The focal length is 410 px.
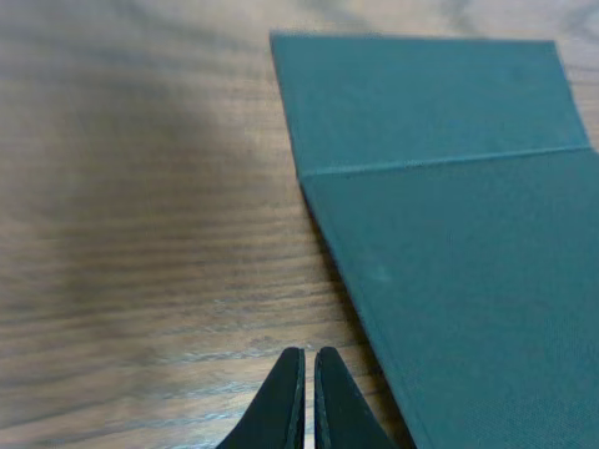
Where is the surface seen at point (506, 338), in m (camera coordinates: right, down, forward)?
(0.078, 0.043, 0.150)

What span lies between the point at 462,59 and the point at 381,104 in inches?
2.81

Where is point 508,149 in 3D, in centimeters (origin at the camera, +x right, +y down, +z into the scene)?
(12.2, -4.4, 23.3)

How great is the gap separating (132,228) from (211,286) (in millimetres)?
40

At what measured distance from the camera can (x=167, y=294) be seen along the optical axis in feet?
0.538

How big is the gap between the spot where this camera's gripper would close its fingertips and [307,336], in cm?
8.3

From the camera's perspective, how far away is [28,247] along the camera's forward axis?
15.3cm

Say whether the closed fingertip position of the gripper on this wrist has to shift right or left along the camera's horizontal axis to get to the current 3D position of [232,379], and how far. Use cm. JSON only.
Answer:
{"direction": "left", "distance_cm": 2.8}

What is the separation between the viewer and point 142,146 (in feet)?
0.574

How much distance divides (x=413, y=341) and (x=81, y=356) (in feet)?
0.399

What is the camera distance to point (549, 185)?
0.218 meters

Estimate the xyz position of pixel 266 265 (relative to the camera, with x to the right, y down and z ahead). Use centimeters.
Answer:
(-1.4, 1.8, 17.9)

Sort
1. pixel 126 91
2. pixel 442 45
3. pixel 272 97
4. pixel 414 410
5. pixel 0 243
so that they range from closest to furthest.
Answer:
pixel 414 410 < pixel 0 243 < pixel 126 91 < pixel 272 97 < pixel 442 45

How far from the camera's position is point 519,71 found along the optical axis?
0.839 feet

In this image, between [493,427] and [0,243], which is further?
[0,243]

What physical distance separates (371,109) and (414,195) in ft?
0.176

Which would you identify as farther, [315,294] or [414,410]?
[315,294]

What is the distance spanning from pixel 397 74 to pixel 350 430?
8.13 inches

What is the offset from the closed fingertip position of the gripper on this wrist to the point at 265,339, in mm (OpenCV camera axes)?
(-15, 15, 76)

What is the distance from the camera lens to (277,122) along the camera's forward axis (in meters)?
0.197

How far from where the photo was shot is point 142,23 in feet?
0.619

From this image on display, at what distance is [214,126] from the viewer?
0.613 ft

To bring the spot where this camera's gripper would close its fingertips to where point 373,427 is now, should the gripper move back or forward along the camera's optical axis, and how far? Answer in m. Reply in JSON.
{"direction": "back", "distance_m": 0.036}

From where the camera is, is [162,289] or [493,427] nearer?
[493,427]

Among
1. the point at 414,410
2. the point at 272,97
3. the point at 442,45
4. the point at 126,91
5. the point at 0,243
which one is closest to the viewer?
the point at 414,410

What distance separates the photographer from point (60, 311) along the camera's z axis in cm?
15.1
